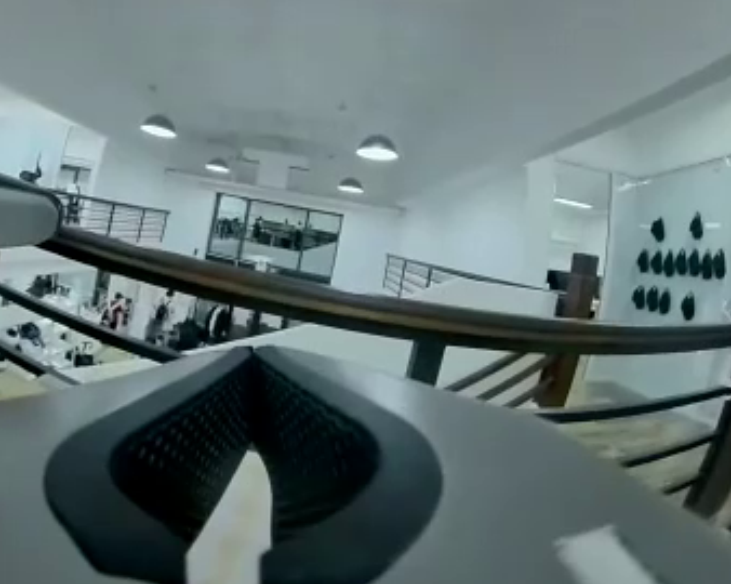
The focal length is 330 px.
The surface at (262, 492) — depth? Give it in m. Number only.
0.47

Camera distance of the surface at (524, 135)? Give it in m. Number only.
2.74

Estimate depth: the surface at (316, 273). Give it in m. Number only.
6.49

